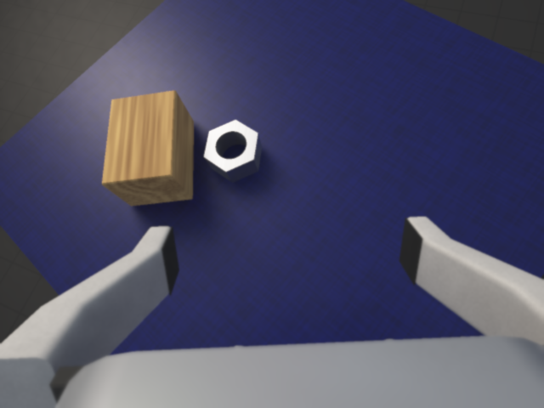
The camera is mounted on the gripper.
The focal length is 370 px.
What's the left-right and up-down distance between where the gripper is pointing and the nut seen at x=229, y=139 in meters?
0.037 to the left and 0.004 up
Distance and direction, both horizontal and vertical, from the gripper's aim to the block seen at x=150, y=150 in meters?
0.090 to the left and 0.007 up
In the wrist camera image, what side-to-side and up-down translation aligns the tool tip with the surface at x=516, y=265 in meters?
0.153 to the right and 0.056 down
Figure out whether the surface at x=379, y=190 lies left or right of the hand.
right
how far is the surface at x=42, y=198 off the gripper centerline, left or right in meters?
0.195 to the left
